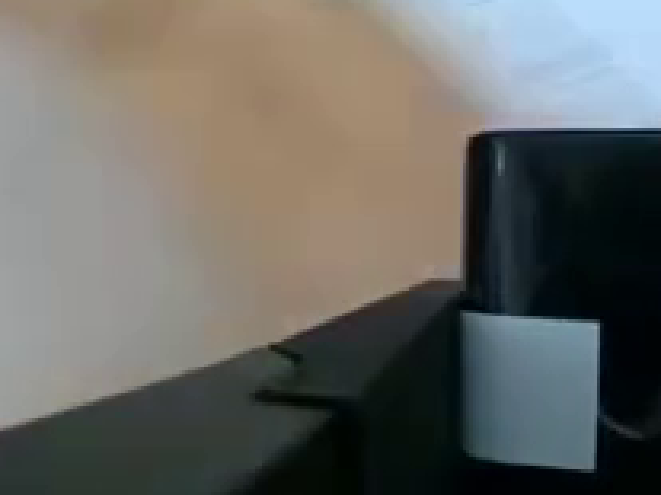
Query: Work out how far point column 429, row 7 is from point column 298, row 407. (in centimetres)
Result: That's roughly 15.9 cm.
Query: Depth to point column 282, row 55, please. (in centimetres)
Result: Estimated at 23.6 cm.
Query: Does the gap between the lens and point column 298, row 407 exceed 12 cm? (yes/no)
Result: No
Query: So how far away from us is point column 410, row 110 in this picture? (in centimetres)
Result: It's 21.5 cm away.
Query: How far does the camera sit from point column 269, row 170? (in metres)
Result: It's 0.239 m away.
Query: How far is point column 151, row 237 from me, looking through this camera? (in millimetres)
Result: 262 mm or so.
